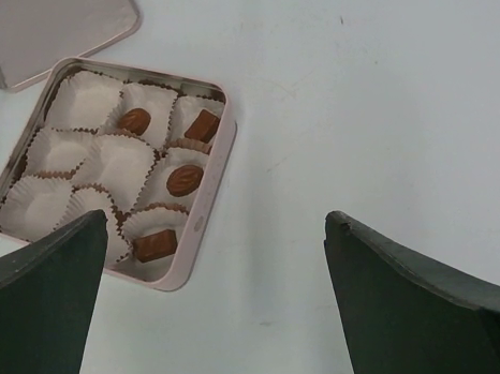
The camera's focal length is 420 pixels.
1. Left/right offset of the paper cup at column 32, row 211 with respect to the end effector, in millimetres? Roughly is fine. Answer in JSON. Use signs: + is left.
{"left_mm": 176}
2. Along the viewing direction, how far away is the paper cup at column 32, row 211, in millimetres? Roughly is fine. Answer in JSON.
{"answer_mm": 401}
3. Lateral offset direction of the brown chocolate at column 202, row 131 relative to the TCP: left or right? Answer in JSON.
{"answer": "left"}
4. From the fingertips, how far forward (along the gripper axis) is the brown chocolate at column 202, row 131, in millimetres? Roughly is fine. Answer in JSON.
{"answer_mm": 193}
